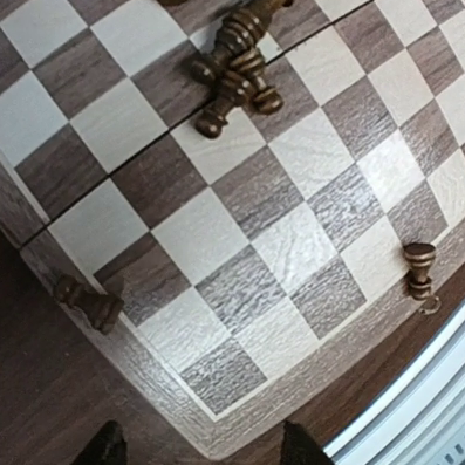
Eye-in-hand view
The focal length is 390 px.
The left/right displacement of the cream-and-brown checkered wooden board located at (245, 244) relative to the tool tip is 1.7 cm to the right.
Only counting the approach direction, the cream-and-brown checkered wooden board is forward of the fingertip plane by 8.8 cm.
